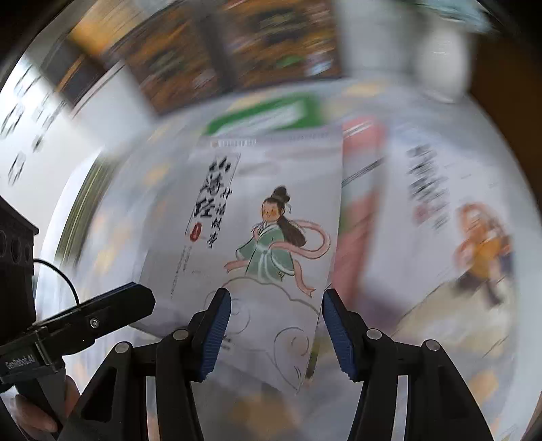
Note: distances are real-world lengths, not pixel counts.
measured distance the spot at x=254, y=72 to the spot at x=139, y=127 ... 34 cm
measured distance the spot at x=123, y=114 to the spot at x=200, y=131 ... 32 cm
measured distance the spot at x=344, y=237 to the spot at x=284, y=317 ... 8 cm
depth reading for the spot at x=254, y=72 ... 27 cm
